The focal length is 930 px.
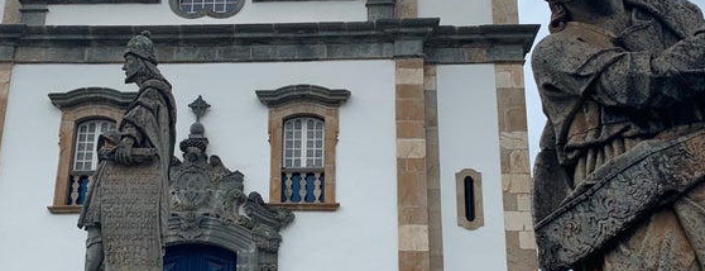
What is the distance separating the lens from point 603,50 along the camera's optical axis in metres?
3.08

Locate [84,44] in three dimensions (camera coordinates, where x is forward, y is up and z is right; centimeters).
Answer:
(1558, 154, -456)

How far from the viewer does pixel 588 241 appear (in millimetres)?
2896

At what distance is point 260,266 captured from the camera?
14.0 metres

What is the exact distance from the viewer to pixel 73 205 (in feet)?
47.5

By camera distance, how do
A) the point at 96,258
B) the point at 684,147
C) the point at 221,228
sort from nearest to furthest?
the point at 684,147
the point at 96,258
the point at 221,228

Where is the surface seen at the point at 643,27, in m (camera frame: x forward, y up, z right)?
(3.25, 0.37, 1.01)

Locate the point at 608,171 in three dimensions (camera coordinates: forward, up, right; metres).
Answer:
(2.91, -0.11, 0.80)

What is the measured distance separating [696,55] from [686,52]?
0.03m

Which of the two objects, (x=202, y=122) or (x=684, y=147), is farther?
(x=202, y=122)

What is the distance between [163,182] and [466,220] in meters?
7.76

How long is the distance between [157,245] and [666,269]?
5425mm

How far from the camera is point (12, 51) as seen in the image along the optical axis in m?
15.5

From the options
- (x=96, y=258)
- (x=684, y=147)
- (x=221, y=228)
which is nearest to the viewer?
(x=684, y=147)

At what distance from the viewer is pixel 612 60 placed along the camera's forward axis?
300 cm

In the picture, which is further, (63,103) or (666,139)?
(63,103)

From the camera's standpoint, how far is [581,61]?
307 centimetres

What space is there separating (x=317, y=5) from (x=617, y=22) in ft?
42.3

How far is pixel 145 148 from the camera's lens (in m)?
7.61

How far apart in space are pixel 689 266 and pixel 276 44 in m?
13.1

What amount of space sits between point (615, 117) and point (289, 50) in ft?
41.6

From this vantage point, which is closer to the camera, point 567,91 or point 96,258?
point 567,91

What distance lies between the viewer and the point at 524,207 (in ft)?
47.8
